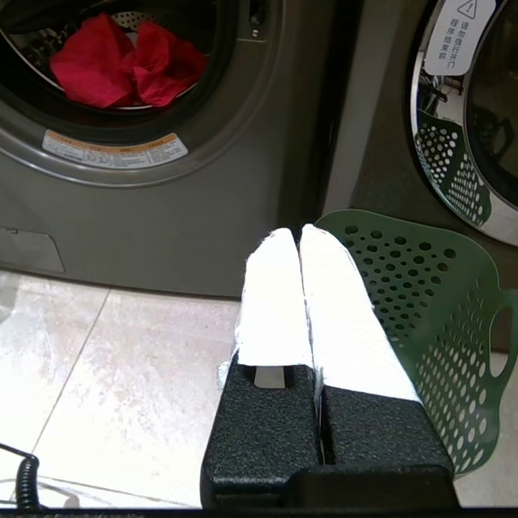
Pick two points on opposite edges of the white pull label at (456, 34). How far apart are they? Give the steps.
Physical span ≈ 5.2 cm
Endpoints: (435, 25), (477, 43)
Span in the image = √((477 − 435)² + (43 − 25)²) = 46 px
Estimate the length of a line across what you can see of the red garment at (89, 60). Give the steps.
Physical span ≈ 11.7 cm
Endpoints: (50, 61), (122, 60)
Span in the image = √((122 − 50)² + (61 − 60)²) = 72 px
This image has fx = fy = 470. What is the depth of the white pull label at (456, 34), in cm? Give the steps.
Depth = focal length × physical span / span in the image = 470 × 5.2 / 46 = 53.1 cm
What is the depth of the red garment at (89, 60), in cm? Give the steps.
Depth = focal length × physical span / span in the image = 470 × 11.7 / 72 = 76.4 cm
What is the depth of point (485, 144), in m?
0.61
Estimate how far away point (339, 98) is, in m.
0.65
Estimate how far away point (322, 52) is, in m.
0.61
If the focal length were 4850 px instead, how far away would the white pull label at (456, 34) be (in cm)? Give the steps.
Depth = focal length × physical span / span in the image = 4850 × 5.2 / 46 = 548.3 cm
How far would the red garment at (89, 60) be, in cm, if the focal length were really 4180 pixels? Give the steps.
Depth = focal length × physical span / span in the image = 4180 × 11.7 / 72 = 679.2 cm
